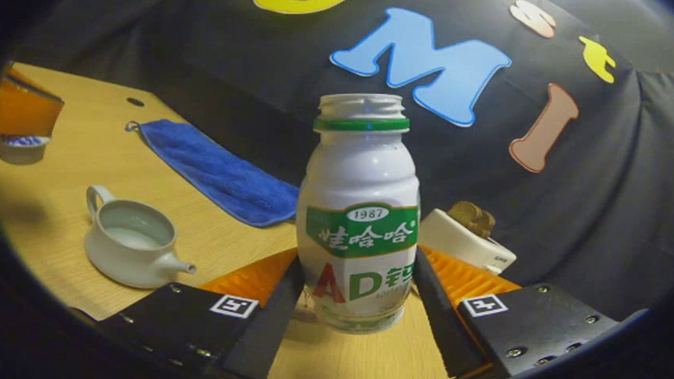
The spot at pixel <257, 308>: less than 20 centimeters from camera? Yep.
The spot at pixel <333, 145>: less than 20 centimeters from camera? Yep.
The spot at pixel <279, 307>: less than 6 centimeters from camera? Nope.
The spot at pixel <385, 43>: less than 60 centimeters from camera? Yep.
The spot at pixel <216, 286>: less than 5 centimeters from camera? Nope.
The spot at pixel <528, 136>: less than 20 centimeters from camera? Nope.
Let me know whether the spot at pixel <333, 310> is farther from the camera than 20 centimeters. Nope.
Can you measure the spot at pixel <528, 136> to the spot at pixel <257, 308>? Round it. 67 centimeters.
